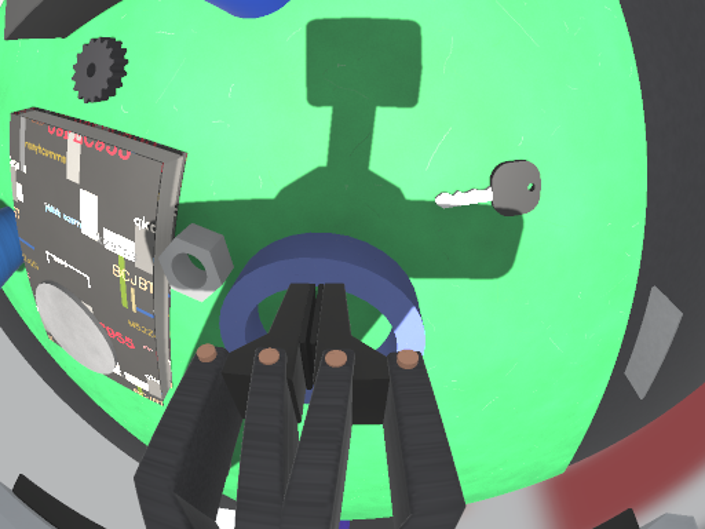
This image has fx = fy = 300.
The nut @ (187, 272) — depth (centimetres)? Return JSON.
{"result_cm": 14.4}
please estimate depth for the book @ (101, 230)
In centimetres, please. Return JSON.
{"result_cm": 11.7}
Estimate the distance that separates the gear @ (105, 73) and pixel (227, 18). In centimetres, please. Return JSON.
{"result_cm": 6.4}
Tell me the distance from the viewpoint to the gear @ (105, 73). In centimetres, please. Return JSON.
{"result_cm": 8.7}
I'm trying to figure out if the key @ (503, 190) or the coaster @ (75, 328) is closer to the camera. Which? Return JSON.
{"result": "key"}
